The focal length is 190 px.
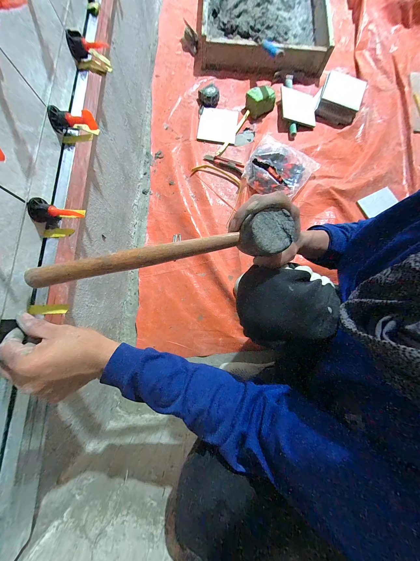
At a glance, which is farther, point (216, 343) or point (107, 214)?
point (216, 343)

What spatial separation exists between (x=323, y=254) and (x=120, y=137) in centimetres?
63.9

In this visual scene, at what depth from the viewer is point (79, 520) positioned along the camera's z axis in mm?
283

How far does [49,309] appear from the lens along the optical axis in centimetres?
25.9

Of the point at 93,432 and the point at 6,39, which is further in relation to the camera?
the point at 93,432

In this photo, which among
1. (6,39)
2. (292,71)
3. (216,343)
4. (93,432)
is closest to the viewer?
(6,39)

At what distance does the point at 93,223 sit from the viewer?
449mm

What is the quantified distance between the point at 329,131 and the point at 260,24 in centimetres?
61.9

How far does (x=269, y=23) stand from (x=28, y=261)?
1.373 meters

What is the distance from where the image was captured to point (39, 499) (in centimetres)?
31.6

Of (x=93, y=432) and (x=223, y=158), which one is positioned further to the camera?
(x=223, y=158)

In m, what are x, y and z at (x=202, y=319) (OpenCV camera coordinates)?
(-0.026, 0.130, 0.645)

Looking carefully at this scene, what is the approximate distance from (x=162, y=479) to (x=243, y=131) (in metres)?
1.105

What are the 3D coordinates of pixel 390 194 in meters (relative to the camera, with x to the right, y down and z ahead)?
(0.700, -0.334, 0.748)

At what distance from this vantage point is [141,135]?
0.730m

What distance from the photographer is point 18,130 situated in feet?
0.790

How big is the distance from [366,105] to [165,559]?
1.415 metres

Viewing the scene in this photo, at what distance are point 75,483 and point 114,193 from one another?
63.7 cm

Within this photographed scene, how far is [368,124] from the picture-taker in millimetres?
829

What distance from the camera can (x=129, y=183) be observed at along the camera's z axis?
25.41 inches

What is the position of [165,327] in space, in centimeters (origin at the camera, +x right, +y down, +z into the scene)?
(-14.5, 15.6, 63.5)

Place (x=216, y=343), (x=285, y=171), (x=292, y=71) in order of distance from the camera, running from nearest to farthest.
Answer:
(x=216, y=343) → (x=285, y=171) → (x=292, y=71)

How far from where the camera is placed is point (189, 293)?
2.161 feet
